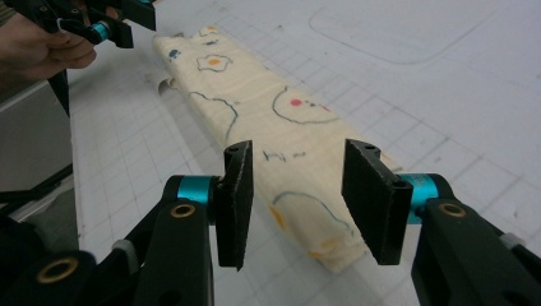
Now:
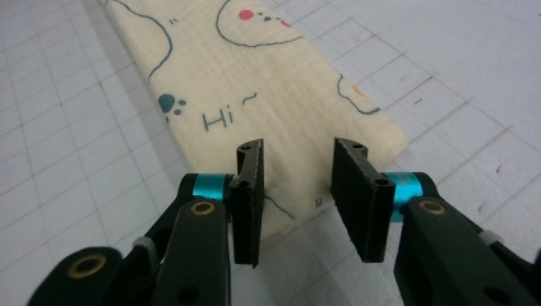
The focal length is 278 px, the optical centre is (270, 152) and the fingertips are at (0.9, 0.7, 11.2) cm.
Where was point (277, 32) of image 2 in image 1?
[320, 114]
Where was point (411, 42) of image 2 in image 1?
[427, 110]
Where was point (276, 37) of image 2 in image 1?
[319, 117]
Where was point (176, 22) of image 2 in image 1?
[240, 103]
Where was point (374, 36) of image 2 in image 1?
[395, 108]
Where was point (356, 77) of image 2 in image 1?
[383, 143]
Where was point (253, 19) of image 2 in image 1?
[301, 105]
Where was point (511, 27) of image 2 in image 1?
[512, 89]
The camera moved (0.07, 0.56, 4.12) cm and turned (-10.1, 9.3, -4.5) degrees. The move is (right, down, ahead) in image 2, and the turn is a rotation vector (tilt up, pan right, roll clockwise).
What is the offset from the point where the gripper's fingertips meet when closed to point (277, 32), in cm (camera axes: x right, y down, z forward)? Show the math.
Same point in image 1: (320, 114)
Lens distortion: small
Corrected for the turn = (320, 114) rotated by (10.1, -9.3, 4.5) degrees = (280, 66)
Parallax in y = 66 - 32 = 34 px
Pixels from centre = 66 - 152 = -86 px
Depth = (focal length * move down - pixels from centre * move ahead) / parallax = (278 * 0.56 - (-86) * 4.12) / 34 = (155.68 - (-354.32)) / 34 = 510 / 34 = 15.0 cm
Right of the camera = (x - centre x) * depth / focal length = (277 - 270) * 15.0 / 278 = 0.4 cm
Down from the camera = (y - centre y) * depth / focal length = (32 - 152) * 15.0 / 278 = -6.5 cm
Offset = (right, down, depth) - fingertips = (0.4, -6.5, 15.0) - (0.9, 0.7, 11.2) = (-0.5, -7.2, 3.8) cm
If I closed now, would that point be between the fingertips? no
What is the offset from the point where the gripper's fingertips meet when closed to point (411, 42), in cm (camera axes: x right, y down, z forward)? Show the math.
Same point in image 1: (427, 110)
Lens distortion: small
Corrected for the turn = (427, 110) rotated by (10.1, -9.3, 4.5) degrees = (381, 74)
Parallax in y = 74 - 42 = 32 px
Pixels from centre = 74 - 152 = -78 px
Depth = (focal length * move down - pixels from centre * move ahead) / parallax = (278 * 0.56 - (-78) * 4.12) / 32 = (155.68 - (-321.36)) / 32 = 477.04 / 32 = 14.9 cm
Right of the camera = (x - centre x) * depth / focal length = (411 - 270) * 14.9 / 278 = 7.6 cm
Down from the camera = (y - centre y) * depth / focal length = (42 - 152) * 14.9 / 278 = -5.9 cm
Offset = (right, down, depth) - fingertips = (7.6, -5.9, 14.9) - (0.9, 0.7, 11.2) = (6.7, -6.6, 3.7) cm
If I closed now, would that point be between the fingertips? no
